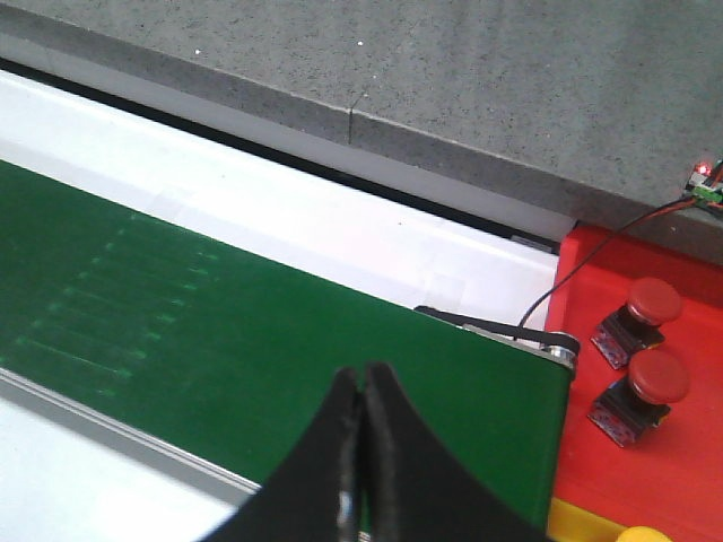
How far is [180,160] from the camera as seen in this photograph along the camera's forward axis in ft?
1.894

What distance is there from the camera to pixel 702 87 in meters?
0.561

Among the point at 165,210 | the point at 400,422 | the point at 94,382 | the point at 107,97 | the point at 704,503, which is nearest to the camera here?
the point at 400,422

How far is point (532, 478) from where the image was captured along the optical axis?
0.324m

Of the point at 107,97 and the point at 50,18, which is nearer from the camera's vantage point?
the point at 50,18

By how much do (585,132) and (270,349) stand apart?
33.7 cm

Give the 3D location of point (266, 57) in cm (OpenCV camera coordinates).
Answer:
(-8.8, -19.4, 53.9)

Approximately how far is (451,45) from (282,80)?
0.185 m

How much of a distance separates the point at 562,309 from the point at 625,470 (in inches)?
4.83

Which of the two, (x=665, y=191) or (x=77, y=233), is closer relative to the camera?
(x=77, y=233)

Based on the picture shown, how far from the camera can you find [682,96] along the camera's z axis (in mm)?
548

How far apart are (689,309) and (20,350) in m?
0.522

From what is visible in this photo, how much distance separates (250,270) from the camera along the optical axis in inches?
15.92

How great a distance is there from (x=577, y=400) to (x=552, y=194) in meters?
0.168

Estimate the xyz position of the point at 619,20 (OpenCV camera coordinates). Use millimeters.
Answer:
(300, -271, 642)

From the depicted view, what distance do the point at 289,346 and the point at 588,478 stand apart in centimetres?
22.8

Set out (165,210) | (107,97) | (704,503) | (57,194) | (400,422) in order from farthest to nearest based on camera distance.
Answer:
(107,97) → (165,210) → (57,194) → (704,503) → (400,422)

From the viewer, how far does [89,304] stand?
37.9 cm

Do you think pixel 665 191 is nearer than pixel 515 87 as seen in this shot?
Yes

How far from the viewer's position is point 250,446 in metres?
0.325

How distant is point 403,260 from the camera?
0.512 m

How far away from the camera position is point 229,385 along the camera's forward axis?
34.8 centimetres

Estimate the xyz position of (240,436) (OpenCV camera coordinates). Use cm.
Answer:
(-6.9, 10.5, 32.8)
